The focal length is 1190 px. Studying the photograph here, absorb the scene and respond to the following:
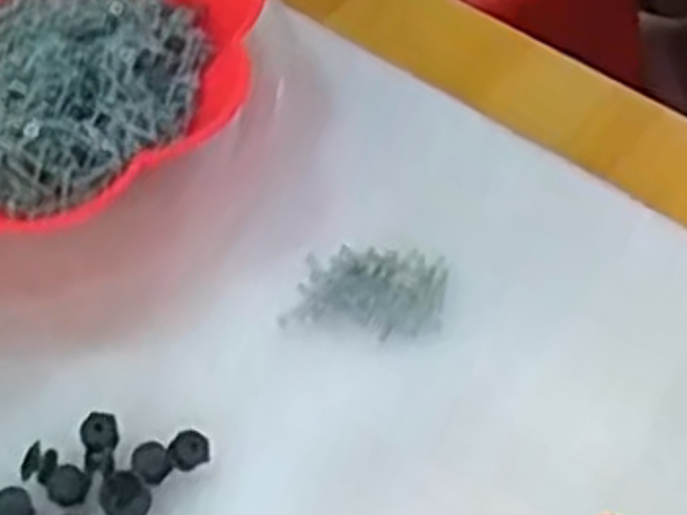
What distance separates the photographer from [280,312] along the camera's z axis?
485 millimetres

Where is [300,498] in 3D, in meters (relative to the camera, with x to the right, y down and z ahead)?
(-0.016, 0.089, 0.440)

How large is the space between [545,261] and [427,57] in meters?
0.153

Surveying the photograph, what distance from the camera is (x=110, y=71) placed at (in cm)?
51.6

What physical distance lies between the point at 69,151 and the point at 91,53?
4.5cm

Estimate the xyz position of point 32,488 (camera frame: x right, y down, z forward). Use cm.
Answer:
(-11.4, 8.5, 44.2)

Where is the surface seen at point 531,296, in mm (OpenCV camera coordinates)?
(77, 16, 480)

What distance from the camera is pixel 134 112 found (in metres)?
0.512

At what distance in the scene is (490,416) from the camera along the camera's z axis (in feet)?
1.486

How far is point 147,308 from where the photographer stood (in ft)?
1.612

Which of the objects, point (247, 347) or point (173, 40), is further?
point (173, 40)

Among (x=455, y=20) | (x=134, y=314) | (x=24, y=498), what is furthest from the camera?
(x=455, y=20)

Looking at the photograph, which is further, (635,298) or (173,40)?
(173,40)

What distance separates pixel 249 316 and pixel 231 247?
3.5 cm

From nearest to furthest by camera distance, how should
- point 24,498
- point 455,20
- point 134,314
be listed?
point 24,498 → point 134,314 → point 455,20

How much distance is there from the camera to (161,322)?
1.598 ft

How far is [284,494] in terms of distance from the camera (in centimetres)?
44.2

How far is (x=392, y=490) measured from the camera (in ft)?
1.445

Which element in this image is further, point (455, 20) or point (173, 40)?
point (455, 20)

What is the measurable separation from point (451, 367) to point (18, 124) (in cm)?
20.8

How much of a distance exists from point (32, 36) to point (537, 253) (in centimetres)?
24.0

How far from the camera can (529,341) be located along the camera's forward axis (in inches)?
18.47

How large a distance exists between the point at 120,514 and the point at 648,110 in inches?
11.76
